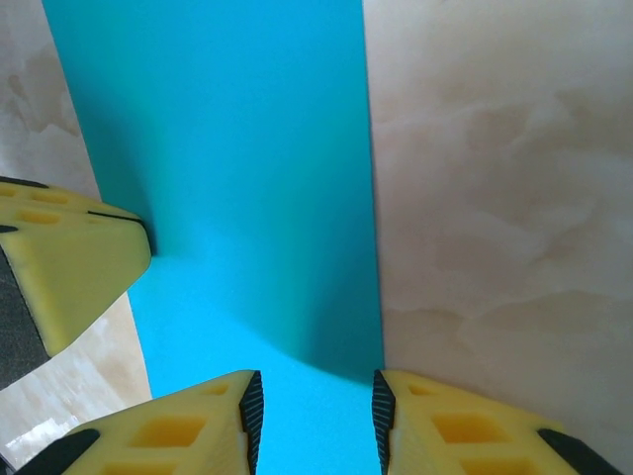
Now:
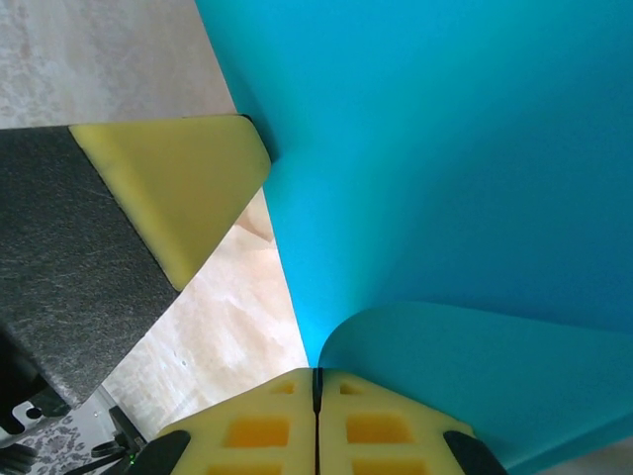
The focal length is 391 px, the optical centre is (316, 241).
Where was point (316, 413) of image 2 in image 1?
on the gripper
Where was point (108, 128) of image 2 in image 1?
moved
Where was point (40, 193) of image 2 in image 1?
out of view
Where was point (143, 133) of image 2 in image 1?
moved
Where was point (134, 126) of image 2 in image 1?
moved
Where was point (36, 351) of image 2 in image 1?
out of view
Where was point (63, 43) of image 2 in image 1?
out of view
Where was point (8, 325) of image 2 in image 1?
out of view
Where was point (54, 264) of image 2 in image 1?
out of view
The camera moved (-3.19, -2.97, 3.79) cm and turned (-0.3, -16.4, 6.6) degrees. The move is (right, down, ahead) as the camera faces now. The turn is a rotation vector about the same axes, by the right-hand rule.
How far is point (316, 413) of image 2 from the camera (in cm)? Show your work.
Match in image 1: it moves with the camera, so can't triangulate
Depth by eye ≈ 7.1 cm
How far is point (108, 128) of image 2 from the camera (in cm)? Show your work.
Match in image 1: it moved, so can't triangulate
Depth by eye ≈ 6.5 cm
